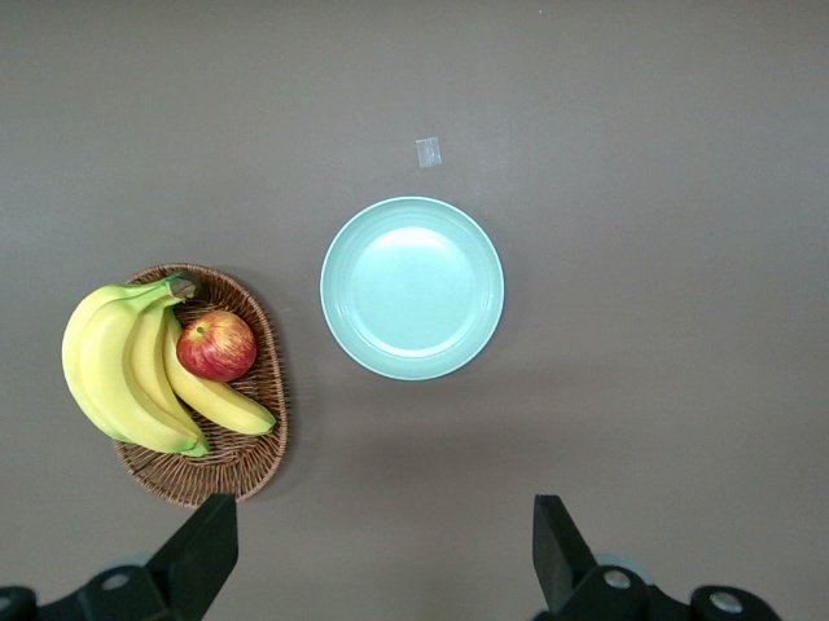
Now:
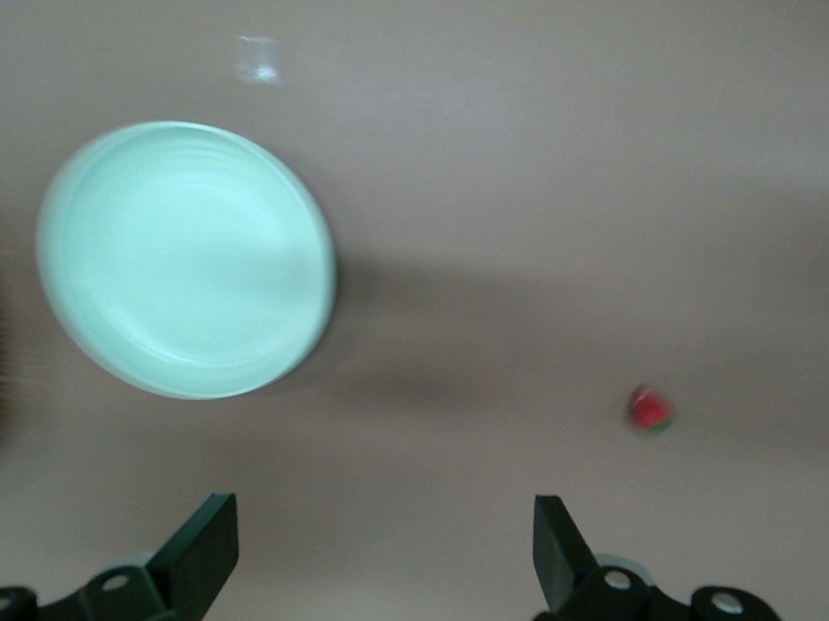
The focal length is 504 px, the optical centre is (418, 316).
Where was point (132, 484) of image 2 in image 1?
[379, 463]
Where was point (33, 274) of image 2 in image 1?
[302, 322]
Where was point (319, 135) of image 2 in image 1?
[475, 191]
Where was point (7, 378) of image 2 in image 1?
[289, 398]
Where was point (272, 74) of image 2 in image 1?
[439, 160]
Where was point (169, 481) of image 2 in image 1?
[405, 457]
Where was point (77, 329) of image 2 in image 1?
[339, 349]
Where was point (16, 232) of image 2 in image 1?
[290, 295]
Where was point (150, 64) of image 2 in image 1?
[364, 172]
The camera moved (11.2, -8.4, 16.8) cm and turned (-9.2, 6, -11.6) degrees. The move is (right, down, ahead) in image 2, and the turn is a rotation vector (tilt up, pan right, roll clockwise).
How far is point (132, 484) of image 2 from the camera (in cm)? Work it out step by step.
Match in image 1: (379, 463)
Lens distortion: small
Without the rotation = (379, 463) rotated by (9.2, -6, 11.6) degrees = (307, 365)
Shift in x = 307 − 132 = 175 px
Pixels from centre = 307 − 418 = -111 px
Depth = (focal length × move right − pixels from centre × move ahead) ÷ shift = (504 × 11.2 − (-111) × 16.8) ÷ 175 = (5644.8 − (-1864.8)) ÷ 175 = 7509.6 ÷ 175 = 42.9 cm
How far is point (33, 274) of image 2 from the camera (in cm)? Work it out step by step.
Match in image 1: (302, 322)
Lens distortion: small
Without the rotation = (302, 322) rotated by (9.2, -6, 11.6) degrees = (253, 210)
Shift in x = 253 − 33 = 220 px
Pixels from centre = 253 − 418 = -165 px
Depth = (focal length × move right − pixels from centre × move ahead) ÷ shift = (504 × 11.2 − (-165) × 16.8) ÷ 220 = (5644.8 − (-2772)) ÷ 220 = 8416.8 ÷ 220 = 38.3 cm
